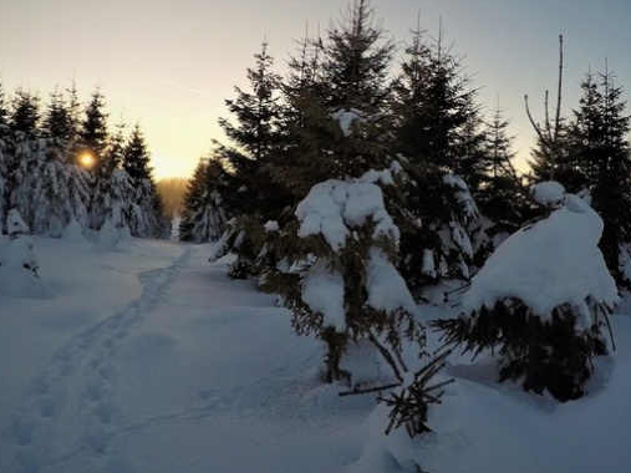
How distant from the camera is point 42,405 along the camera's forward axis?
740 centimetres

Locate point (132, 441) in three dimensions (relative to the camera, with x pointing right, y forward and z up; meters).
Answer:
(-2.25, 6.43, -2.56)

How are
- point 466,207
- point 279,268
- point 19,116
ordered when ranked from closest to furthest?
point 279,268, point 466,207, point 19,116

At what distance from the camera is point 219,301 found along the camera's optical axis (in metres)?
15.8

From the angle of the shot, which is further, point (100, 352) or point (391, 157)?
point (100, 352)

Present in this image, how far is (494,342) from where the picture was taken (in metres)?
6.12

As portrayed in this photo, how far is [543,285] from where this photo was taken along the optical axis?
5547mm

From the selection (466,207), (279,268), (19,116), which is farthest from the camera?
(19,116)

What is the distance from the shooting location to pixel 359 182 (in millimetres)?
7041

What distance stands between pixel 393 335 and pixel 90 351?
6399 millimetres

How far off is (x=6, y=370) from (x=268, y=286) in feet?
14.9

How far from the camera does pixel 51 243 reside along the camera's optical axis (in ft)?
90.2

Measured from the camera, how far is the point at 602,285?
5.49 meters

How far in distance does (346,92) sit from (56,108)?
38.3m

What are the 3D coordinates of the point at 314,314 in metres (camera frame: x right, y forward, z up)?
(0.06, 7.41, -1.20)

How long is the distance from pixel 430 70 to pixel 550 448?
12355 millimetres

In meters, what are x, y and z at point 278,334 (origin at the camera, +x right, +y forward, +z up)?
(-0.73, 10.76, -2.16)

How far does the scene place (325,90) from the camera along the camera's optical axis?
1268 cm

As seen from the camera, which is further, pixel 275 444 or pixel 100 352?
pixel 100 352

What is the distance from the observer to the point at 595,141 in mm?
16524

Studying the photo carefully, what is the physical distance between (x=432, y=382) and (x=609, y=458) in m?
2.66

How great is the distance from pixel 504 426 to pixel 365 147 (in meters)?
4.29

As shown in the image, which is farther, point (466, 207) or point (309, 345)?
point (466, 207)
